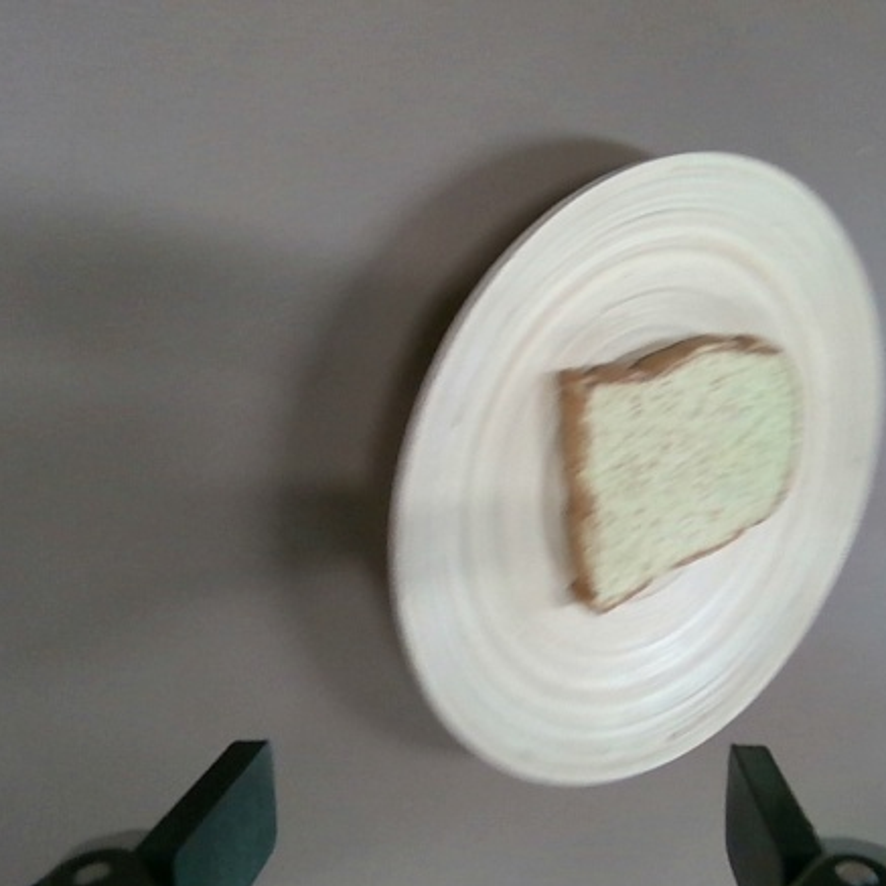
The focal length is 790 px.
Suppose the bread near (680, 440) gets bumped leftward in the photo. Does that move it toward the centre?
yes
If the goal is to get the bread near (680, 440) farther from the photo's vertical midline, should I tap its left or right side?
left
